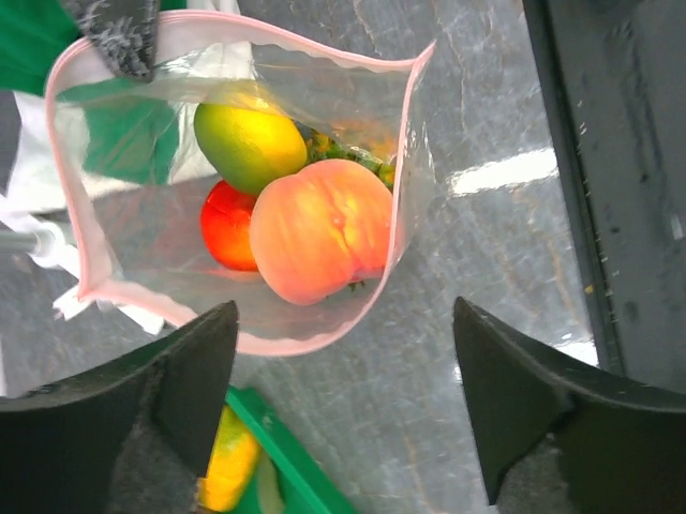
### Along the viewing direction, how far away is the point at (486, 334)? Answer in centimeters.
11 cm

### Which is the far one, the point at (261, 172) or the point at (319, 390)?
The point at (319, 390)

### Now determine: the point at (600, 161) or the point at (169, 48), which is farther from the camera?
The point at (600, 161)

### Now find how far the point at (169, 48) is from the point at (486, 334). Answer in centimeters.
15 cm

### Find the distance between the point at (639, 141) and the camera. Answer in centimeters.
37 cm

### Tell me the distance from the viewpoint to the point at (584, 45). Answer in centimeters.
38 cm

